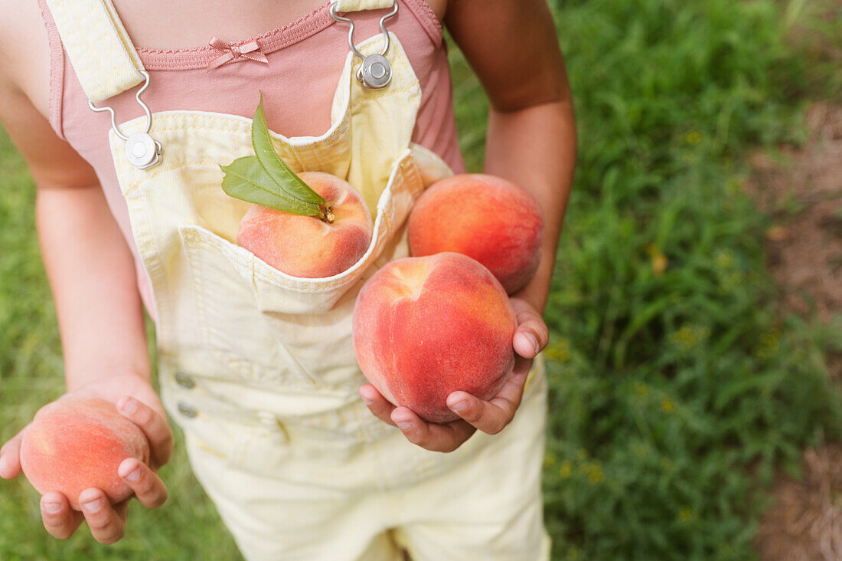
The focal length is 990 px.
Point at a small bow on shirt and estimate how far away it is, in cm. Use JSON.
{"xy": [236, 52], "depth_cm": 51.9}
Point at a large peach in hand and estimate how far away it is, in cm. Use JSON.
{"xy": [435, 332], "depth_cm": 51.9}
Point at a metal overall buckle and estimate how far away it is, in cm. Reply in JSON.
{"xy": [137, 141], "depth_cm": 51.3}
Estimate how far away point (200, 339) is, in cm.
60.8
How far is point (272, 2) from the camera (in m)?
0.522
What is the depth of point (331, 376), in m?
0.613
